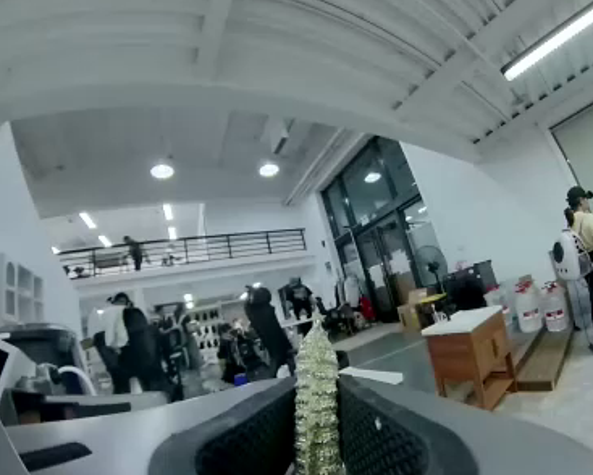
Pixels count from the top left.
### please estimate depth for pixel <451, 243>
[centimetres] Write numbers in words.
Three hundred sixty-seven centimetres.

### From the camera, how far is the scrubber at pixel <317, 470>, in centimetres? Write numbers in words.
Seven centimetres.

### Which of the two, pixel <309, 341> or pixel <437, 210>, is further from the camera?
Pixel <437, 210>.

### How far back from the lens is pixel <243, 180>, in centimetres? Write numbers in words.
Six hundred eighty-seven centimetres.

